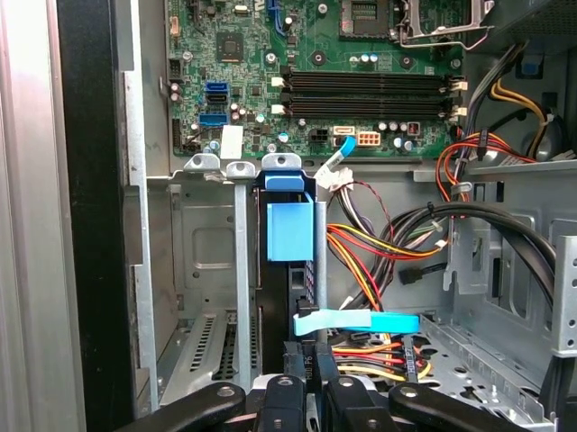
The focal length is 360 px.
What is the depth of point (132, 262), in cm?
14.2
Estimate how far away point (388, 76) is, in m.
0.289
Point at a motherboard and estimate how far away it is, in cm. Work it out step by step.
Pixel: (305, 74)
Opposite edges: (169, 79), (462, 79)
Span in the image = 462 − 169 = 293 px
True span ≈ 23.3 cm
Depth = focal length × true span / span in the image = 360 × 23.3 / 293 = 28.6 cm
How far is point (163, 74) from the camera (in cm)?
26.8
